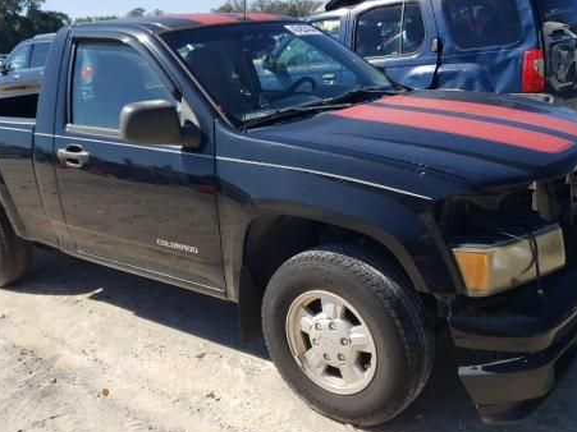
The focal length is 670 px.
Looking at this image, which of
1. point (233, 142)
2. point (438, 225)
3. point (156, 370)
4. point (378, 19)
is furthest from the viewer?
point (378, 19)

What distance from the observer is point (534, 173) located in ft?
8.74

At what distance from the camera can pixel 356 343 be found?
2894 millimetres

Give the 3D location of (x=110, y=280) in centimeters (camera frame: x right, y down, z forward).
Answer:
(-135, 49, 509)

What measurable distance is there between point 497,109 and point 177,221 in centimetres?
175

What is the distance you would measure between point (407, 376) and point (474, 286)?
0.49 m

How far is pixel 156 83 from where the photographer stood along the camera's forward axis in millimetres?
3534

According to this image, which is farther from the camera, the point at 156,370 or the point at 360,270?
the point at 156,370

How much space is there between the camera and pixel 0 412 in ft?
11.2

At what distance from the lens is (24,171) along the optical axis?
425 centimetres

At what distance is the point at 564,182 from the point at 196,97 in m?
1.76

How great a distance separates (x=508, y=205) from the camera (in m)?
2.80

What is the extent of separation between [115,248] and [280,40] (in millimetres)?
1565

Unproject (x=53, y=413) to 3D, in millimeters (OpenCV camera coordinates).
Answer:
(-1173, 984, 3365)

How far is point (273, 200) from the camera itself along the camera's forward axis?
2.97m

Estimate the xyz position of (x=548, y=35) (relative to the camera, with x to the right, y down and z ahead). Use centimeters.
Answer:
(235, -164, 605)

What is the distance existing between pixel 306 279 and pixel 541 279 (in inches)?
37.9

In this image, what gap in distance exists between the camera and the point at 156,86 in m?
3.53

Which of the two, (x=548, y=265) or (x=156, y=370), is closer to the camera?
(x=548, y=265)

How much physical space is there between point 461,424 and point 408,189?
115cm

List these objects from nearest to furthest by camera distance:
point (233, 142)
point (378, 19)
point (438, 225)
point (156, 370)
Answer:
1. point (438, 225)
2. point (233, 142)
3. point (156, 370)
4. point (378, 19)

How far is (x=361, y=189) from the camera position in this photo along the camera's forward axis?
271 cm
